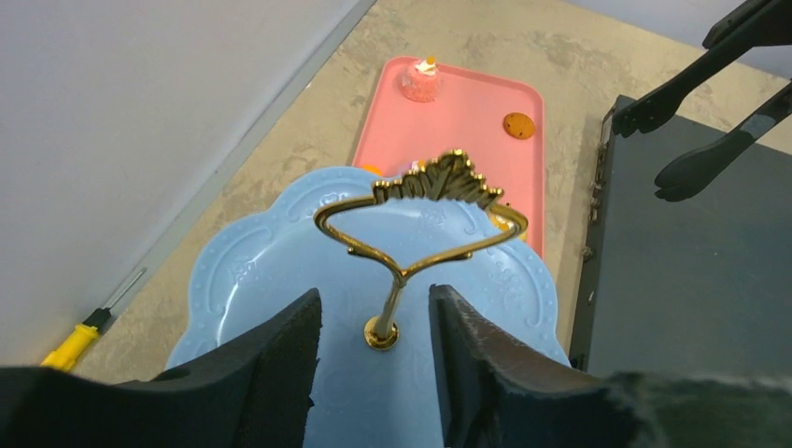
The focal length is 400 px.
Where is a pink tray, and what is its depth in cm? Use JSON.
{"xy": [414, 130], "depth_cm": 49.9}
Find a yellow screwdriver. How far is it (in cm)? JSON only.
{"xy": [67, 357], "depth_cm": 33.5}
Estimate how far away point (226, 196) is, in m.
0.426
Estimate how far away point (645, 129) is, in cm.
28.1
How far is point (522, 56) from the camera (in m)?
0.605
